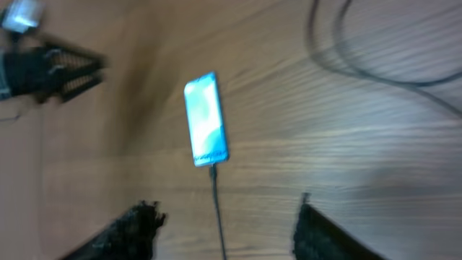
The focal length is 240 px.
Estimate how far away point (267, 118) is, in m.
0.369
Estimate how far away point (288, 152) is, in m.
0.347
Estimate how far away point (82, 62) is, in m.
0.342
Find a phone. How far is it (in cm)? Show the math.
Position in the image: (209, 145)
Opposite edges: (198, 78), (212, 164)
Size in pixels = sqrt((212 - 198)**2 + (164 - 78)**2) = 87 px
Physical size ~ 16.2 cm
Distance = focal length * physical size / size in pixels = 240 * 16.2 / 87 = 44.7 cm
